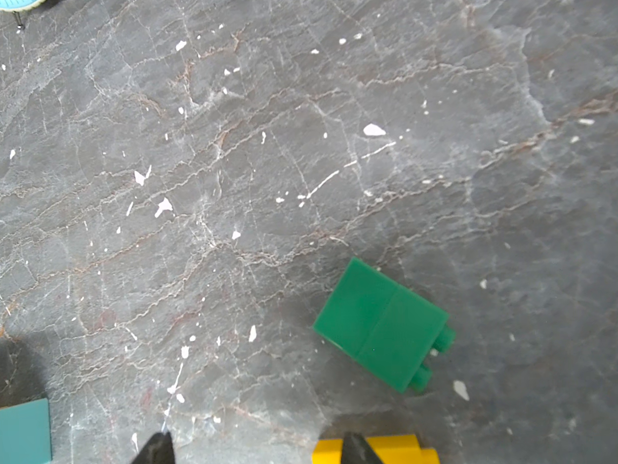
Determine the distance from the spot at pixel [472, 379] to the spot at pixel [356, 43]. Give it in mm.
144 mm.
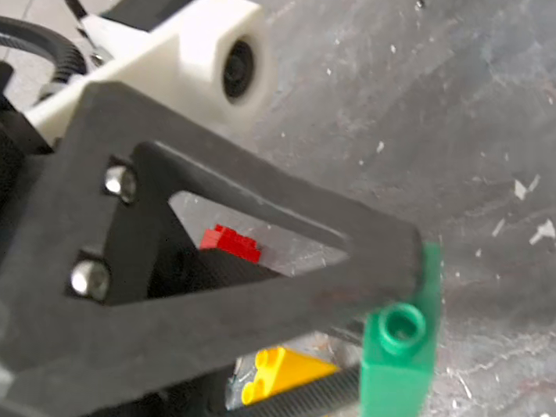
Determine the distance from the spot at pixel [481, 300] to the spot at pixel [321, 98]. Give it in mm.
229 mm.
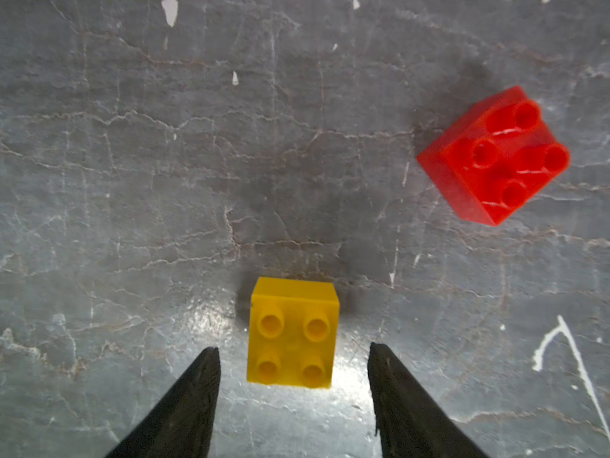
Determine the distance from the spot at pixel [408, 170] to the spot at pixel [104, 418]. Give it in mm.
170 mm.
